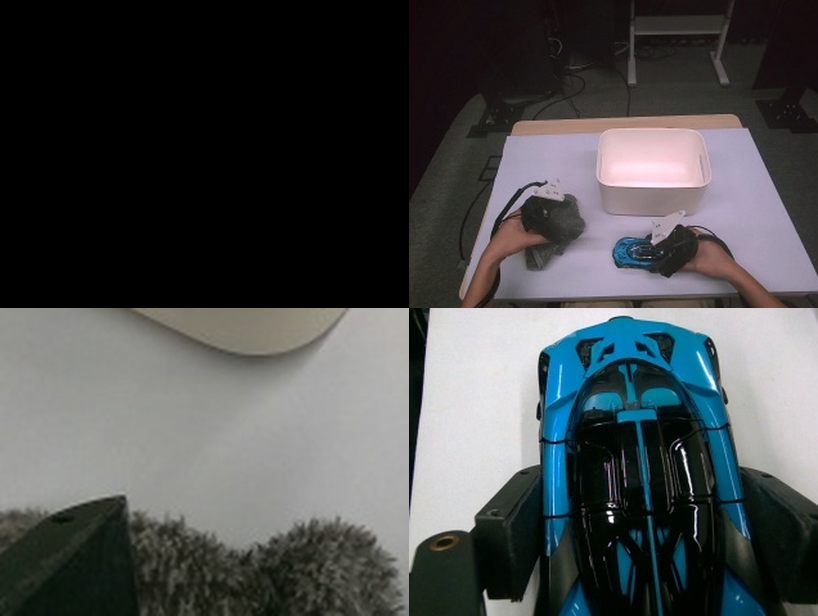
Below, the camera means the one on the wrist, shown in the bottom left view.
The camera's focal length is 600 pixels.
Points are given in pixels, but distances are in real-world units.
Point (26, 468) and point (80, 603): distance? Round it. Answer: 4 in
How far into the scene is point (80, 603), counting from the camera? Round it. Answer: 3 in
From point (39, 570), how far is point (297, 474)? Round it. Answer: 5 in
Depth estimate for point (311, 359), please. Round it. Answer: 8 in
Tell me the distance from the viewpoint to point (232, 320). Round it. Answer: 7 in
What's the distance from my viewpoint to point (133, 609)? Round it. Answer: 4 in
